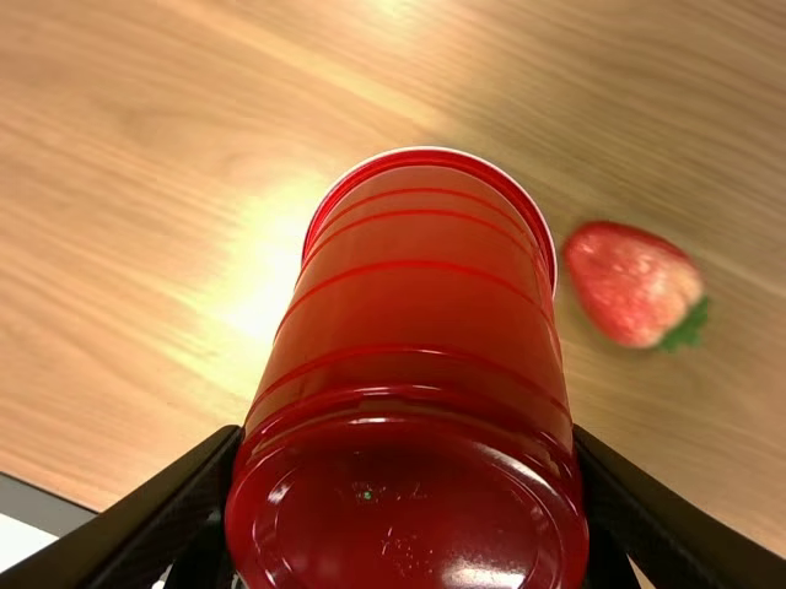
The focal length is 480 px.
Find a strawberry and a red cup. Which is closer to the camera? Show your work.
Strawberry: at (633, 284), depth ≈ 24.4 cm
Red cup: at (418, 392), depth ≈ 7.1 cm
Depths: 7.1 < 24.4
Closer to the camera: red cup
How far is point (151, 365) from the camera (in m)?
0.314
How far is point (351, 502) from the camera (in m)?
0.077
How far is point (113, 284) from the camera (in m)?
0.302
